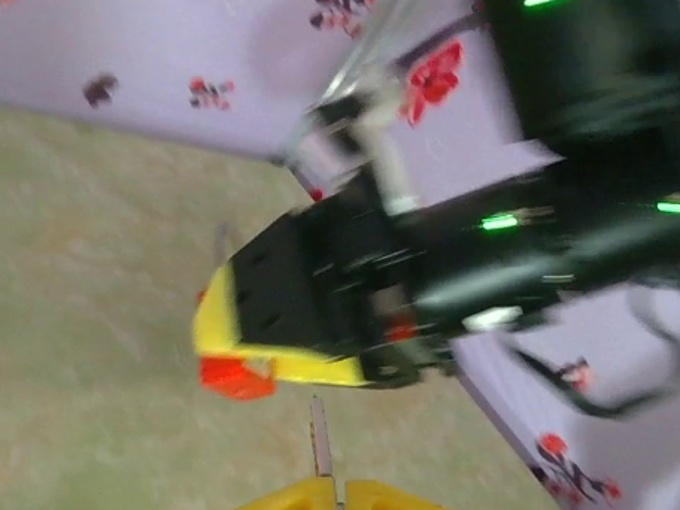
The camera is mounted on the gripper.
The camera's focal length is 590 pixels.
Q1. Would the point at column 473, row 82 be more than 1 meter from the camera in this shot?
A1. No.

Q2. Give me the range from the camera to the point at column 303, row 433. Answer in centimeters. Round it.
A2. 46 centimeters.

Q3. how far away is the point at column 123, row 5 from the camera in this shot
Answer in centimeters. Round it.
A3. 59 centimeters.

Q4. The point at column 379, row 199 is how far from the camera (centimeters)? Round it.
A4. 22 centimeters.

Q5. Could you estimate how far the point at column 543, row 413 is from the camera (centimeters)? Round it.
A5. 68 centimeters.

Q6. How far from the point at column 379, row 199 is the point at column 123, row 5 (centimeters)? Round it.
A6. 49 centimeters.

